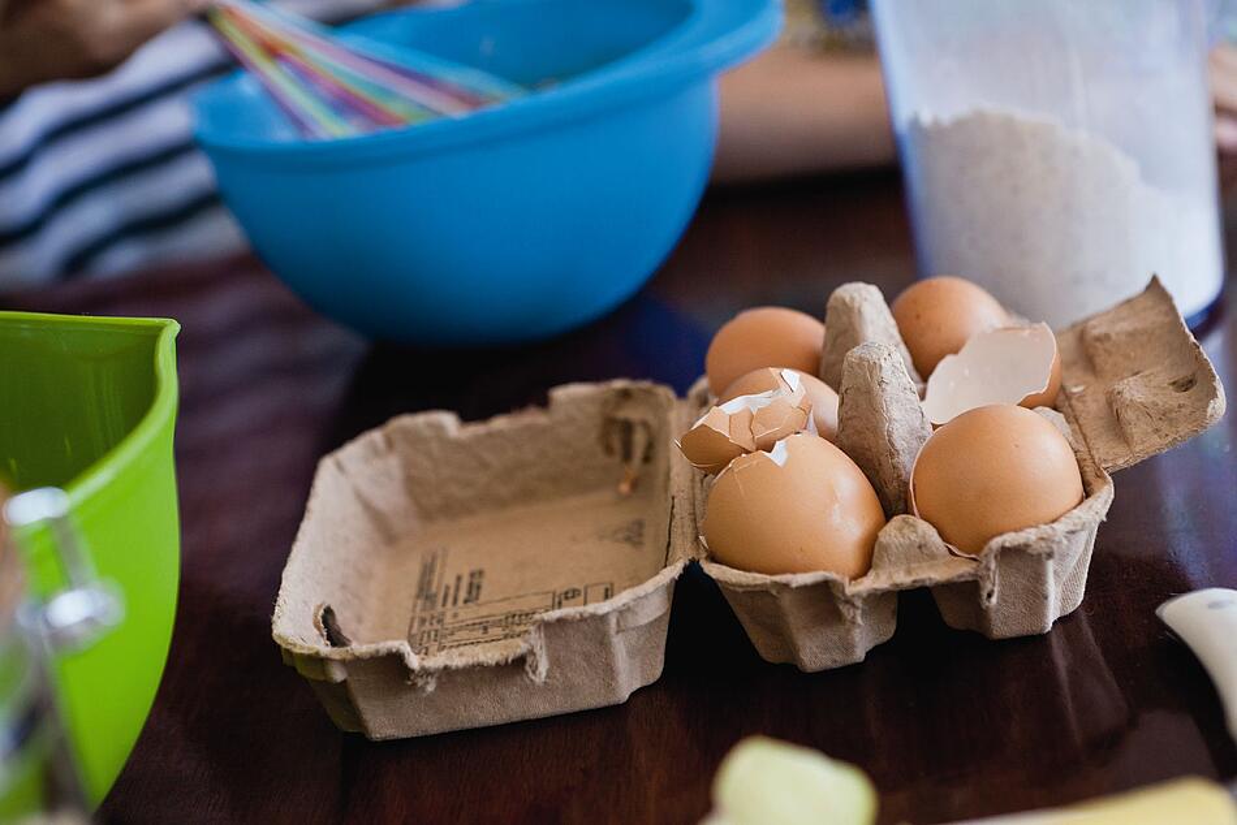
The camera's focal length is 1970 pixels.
I'd like to know the distance between the brown egg near (793, 512) and the empty eggshell half near (996, 372).
A: 184 mm
B: 94 mm
C: 48 mm
D: 361 mm
-> B
Tell me the width of the brown egg near (793, 512) in the real world.
A: 75 mm
B: 44 mm
-> B
Can you tell how far the brown egg near (793, 512) is from the camera?
A: 491 mm
B: 776 mm
C: 1227 mm
D: 1941 mm
-> A
